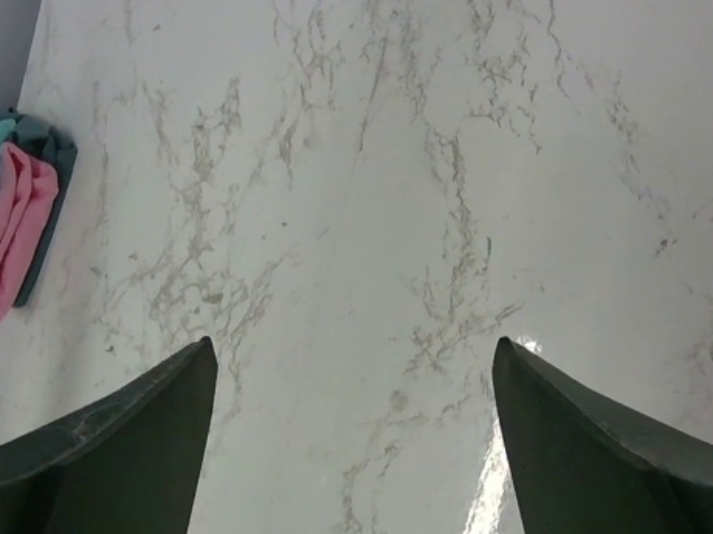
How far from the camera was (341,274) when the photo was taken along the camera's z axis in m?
0.41

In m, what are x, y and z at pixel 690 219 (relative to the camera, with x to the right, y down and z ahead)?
(0.159, -0.023, 0.286)

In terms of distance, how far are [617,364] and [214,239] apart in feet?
1.07

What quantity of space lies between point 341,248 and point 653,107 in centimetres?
20.7

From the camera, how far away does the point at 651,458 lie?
0.257 ft

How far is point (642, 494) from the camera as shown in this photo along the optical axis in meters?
0.07

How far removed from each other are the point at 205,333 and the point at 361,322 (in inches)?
6.23

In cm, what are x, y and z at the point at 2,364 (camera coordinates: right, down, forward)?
(-41.8, 11.5, 70.9)

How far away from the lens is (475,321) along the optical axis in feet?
1.14

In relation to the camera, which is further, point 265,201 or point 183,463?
point 265,201

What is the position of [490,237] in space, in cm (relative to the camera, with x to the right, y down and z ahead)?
(7.7, -1.7, 34.9)

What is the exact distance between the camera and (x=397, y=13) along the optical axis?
0.41 m

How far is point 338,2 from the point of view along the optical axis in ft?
1.47

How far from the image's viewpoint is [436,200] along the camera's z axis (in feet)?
1.23

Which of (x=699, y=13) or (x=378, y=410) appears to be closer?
(x=699, y=13)

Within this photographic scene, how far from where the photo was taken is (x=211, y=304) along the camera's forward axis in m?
0.49

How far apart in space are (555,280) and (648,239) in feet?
0.17

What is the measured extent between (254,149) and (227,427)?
219 millimetres

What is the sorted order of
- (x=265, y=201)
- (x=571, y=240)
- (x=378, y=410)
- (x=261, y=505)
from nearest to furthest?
(x=571, y=240)
(x=378, y=410)
(x=261, y=505)
(x=265, y=201)

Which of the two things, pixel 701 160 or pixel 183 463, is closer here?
pixel 183 463

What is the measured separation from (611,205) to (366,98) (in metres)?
0.19

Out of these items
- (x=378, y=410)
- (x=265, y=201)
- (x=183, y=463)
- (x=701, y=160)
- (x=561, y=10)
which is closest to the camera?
(x=183, y=463)

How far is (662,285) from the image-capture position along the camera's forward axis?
0.29m
